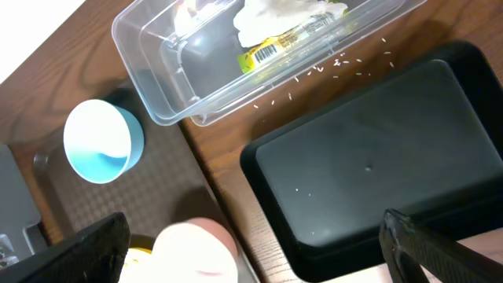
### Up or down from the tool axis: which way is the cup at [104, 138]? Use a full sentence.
To aim directly at the cup at [104, 138], the end effector must shift, in its own frame, down.

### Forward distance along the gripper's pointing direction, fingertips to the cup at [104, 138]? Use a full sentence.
The fingertips would draw even with the cup at [104, 138] after a forward move of 11.6 in.

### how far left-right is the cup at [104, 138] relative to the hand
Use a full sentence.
With respect to the gripper tips, the lateral displacement of the cup at [104, 138] is 9.2 in to the left.

